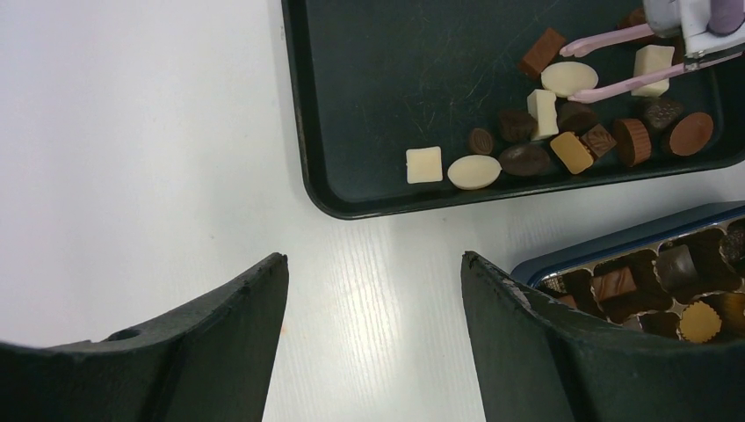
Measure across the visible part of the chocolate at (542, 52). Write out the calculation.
Physical size ≈ 3.7 cm
Edge pixels: (526, 73), (558, 34)
Size in pixels = sqrt((558 - 526)^2 + (73 - 34)^2) = 50 px
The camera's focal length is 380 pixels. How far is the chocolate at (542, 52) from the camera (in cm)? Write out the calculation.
Distance = focal length * physical size / size in pixels = 380 * 3.7 / 50 = 28.1 cm
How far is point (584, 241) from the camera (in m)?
0.299
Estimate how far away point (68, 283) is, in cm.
35.4
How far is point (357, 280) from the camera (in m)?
0.320
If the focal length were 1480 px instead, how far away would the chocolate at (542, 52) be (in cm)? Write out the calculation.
Distance = focal length * physical size / size in pixels = 1480 * 3.7 / 50 = 109.5 cm
